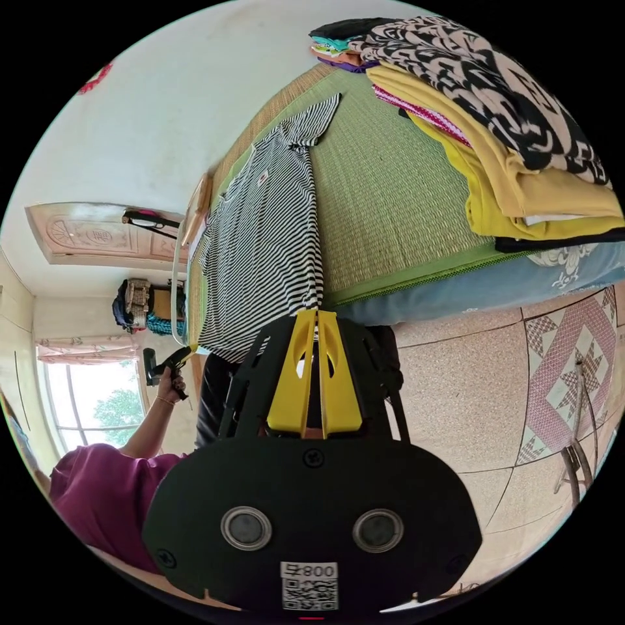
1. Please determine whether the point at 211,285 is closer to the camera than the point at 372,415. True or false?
False.
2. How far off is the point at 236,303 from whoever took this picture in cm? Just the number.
49.4
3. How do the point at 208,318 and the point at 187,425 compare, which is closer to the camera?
point at 208,318
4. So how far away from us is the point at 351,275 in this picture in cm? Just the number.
24.9
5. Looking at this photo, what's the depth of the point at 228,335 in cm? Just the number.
52.6
